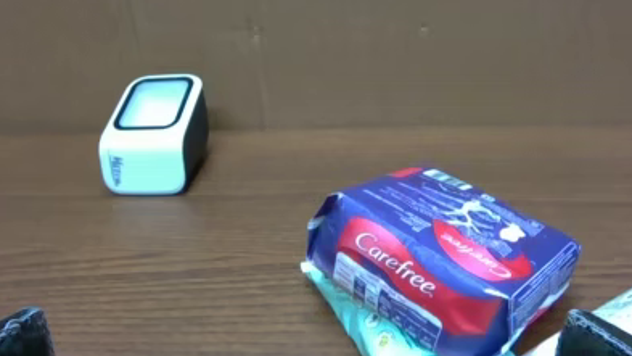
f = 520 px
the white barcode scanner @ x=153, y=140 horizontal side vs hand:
left
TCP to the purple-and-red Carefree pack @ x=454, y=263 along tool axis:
15.0 centimetres
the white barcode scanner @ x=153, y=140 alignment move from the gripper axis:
14.7 centimetres left, then 13.7 centimetres down
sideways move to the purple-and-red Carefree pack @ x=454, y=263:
7.9 centimetres right
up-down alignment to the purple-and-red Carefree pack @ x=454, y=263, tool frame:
9.7 centimetres down
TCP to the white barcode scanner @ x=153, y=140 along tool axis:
39.4 centimetres
